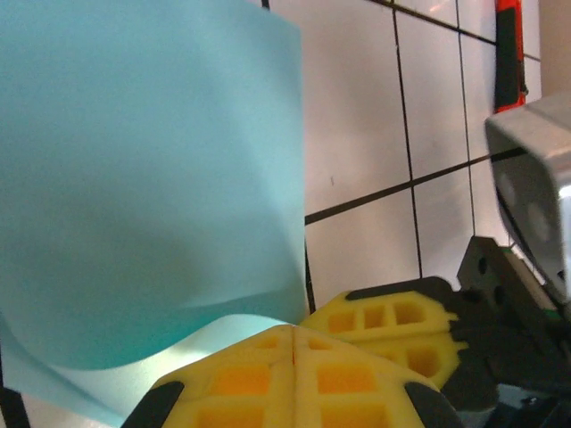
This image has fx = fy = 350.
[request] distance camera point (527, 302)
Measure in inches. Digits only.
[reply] 4.5
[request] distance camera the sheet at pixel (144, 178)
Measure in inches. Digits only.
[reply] 3.9
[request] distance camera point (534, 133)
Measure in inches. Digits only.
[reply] 3.4
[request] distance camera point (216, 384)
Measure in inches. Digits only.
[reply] 2.7
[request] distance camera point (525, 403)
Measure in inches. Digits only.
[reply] 3.6
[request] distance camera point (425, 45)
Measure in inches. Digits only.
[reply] 8.8
